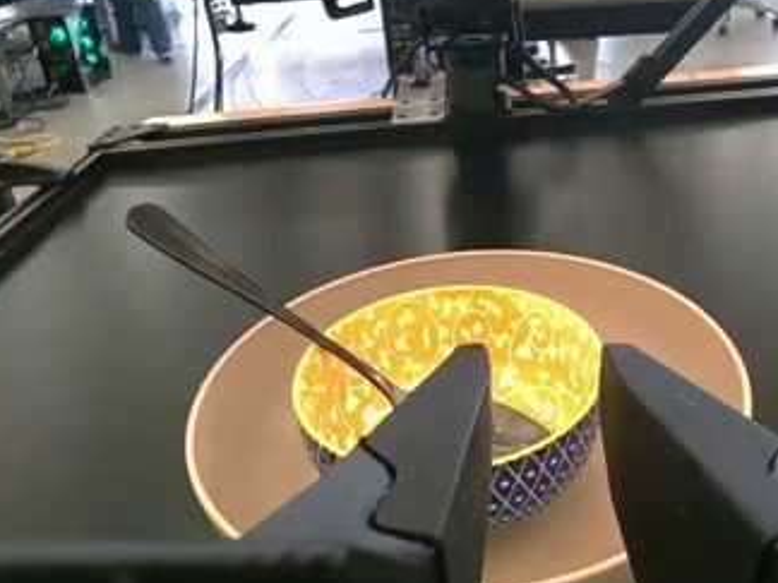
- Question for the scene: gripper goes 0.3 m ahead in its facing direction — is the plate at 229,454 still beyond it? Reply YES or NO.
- NO.
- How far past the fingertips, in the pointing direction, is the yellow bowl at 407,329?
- 8.3 in.
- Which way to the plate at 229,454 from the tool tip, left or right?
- Left.
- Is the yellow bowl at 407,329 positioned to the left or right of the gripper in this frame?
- Left.
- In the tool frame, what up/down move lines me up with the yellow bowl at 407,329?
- Down by 3.7 in.
